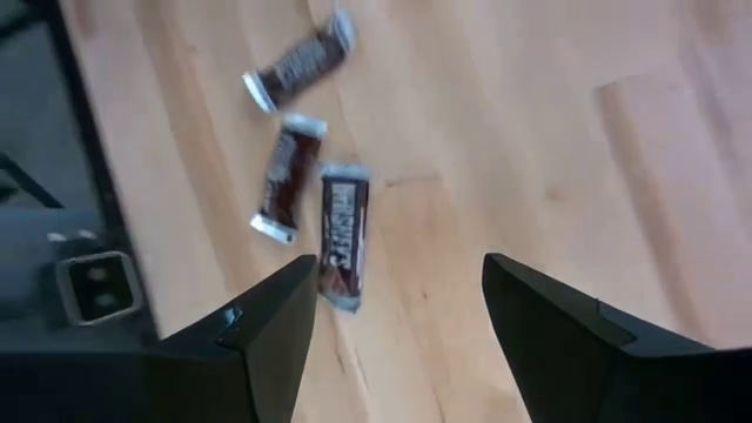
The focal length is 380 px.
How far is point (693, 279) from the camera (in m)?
0.191
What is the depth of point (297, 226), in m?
0.248
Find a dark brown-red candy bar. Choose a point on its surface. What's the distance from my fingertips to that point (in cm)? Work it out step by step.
Where the fingertips would meet: at (411, 274), depth: about 10.9 cm
Dark brown-red candy bar: at (346, 178), depth: about 23.0 cm
Forward = object depth - fingertip depth = 23.0 - 10.9 = 12.1 cm
Right of the fingertips: about -2.8 cm
Down from the fingertips: about -3.7 cm
Straight-line distance = sqrt(forward^2 + right^2 + down^2) = sqrt(12.1^2 + (-2.8)^2 + (-3.7)^2) = 13.0 cm
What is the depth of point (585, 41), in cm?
20.0
